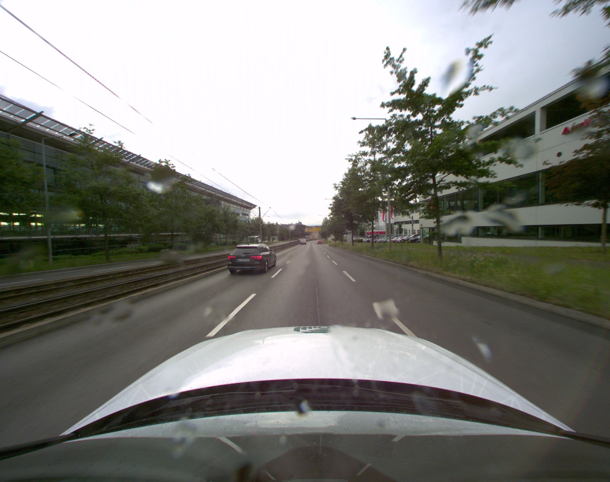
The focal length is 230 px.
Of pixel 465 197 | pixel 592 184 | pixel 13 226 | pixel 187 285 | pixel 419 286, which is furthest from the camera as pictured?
pixel 465 197

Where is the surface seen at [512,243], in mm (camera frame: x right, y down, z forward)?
(17397, 301, 19517)

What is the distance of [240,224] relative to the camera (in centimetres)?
6250

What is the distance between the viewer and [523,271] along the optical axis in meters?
6.59

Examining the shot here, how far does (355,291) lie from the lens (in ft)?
22.1

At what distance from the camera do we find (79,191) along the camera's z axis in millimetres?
22052

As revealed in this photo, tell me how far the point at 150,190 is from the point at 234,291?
1384 inches

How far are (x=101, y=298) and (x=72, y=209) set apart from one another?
2337 centimetres

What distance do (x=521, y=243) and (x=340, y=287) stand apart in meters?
19.9

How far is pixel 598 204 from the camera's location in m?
10.9

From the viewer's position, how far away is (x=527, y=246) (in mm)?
15723

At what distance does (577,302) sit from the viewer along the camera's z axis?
14.6 feet

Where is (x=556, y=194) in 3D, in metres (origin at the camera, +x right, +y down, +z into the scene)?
(11.88, -2.14, 10.97)

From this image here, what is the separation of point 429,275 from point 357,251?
16255 millimetres

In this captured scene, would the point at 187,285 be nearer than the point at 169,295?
No

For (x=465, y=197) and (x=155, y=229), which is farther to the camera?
(x=465, y=197)

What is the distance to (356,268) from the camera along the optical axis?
40.0 ft

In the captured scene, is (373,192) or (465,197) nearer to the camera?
(373,192)

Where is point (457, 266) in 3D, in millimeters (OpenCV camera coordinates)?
(5961, 1052, 9167)

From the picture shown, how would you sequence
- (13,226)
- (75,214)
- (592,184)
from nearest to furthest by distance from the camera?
(592,184) → (13,226) → (75,214)

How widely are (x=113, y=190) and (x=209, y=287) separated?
892 inches

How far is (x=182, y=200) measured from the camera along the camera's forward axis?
38.6 m

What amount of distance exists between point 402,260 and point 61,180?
3147 cm
